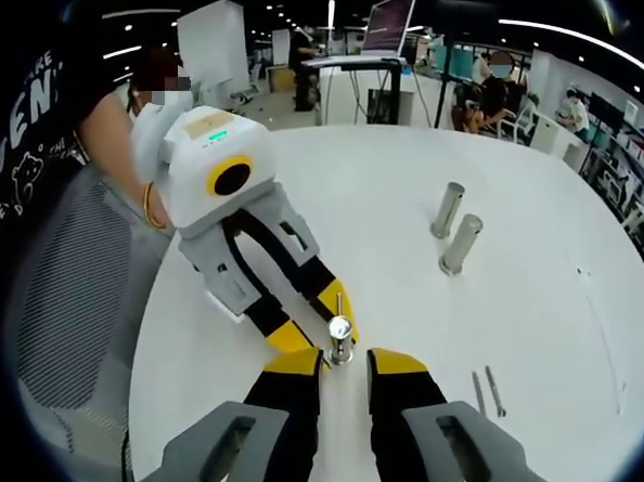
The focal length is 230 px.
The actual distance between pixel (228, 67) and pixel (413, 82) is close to 265 centimeters.
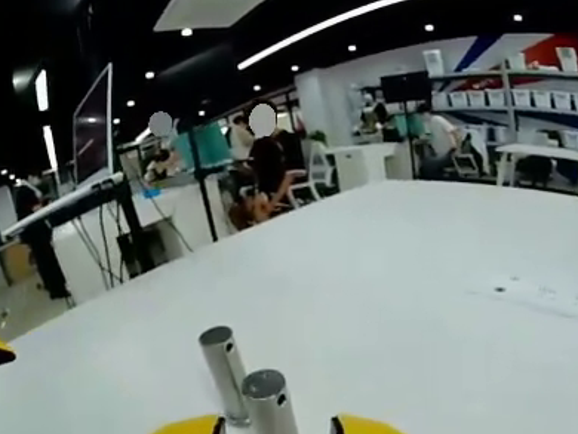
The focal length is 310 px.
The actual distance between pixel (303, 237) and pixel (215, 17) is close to 345 centimeters.
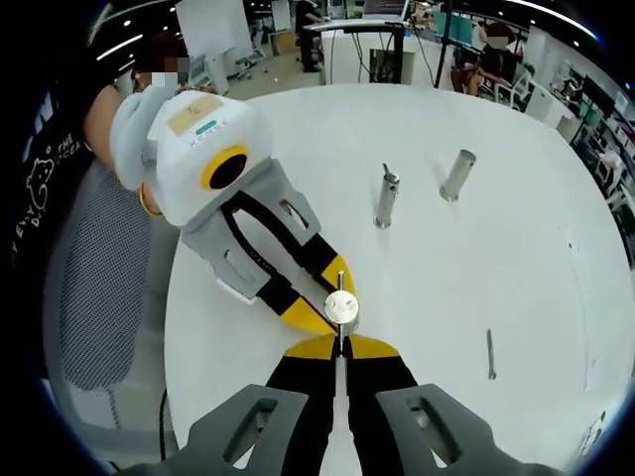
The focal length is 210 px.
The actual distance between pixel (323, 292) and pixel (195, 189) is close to 13 centimeters.
